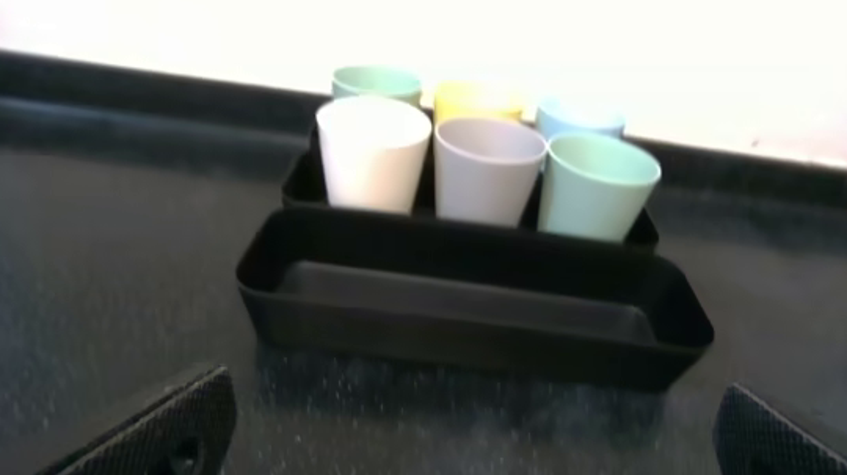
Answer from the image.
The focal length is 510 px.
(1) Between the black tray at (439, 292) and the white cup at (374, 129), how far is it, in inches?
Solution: ~4.8 inches
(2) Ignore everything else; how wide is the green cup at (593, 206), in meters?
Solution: I'd estimate 0.066 meters.
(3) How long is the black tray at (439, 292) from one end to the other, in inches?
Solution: Around 10.3 inches long.
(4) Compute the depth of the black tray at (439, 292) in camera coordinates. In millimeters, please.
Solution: It's 338 millimeters away.
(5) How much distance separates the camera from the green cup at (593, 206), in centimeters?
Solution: 32.4 centimeters.
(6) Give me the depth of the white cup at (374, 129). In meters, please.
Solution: It's roughly 0.356 meters from the lens.
